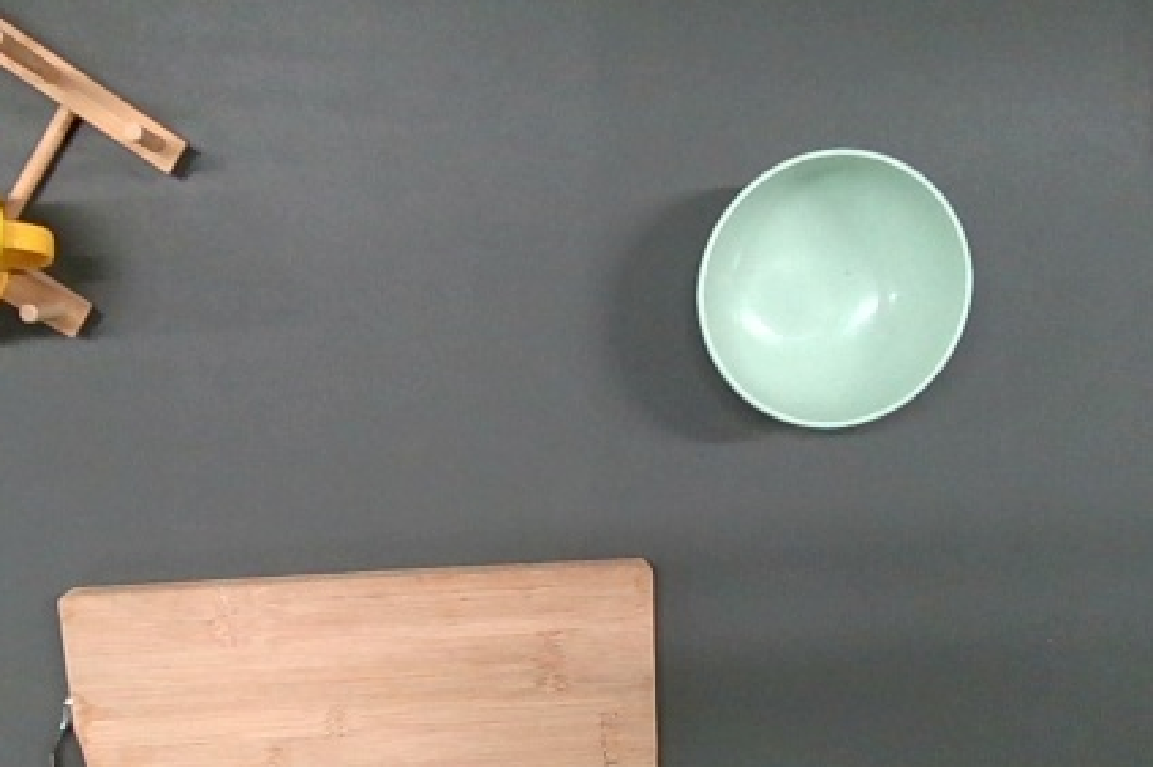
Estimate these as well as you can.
[request] If I push the green bowl at (x=833, y=284) from its left side, will it move toward the centre or away from the centre of the photo?
A: away from the centre B: toward the centre
[reply] A: away from the centre
[request] If the camera were level and pointing due north, would the green bowl at (x=833, y=284) be toward the east or west?
A: east B: west
[reply] A: east
